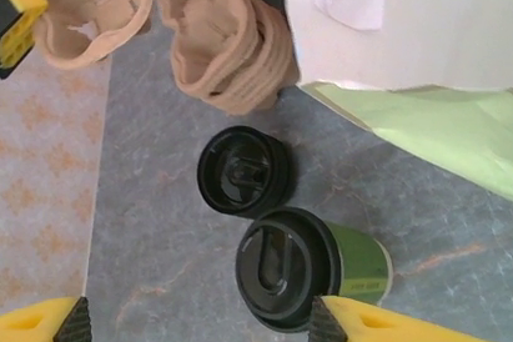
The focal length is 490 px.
Q1. Would you say the lid near (287, 256) is left or right of the gripper?
A1. right

Q2. what is distance of the lid near (287, 256) to the camera
Report lengths in mm.
A2. 339mm

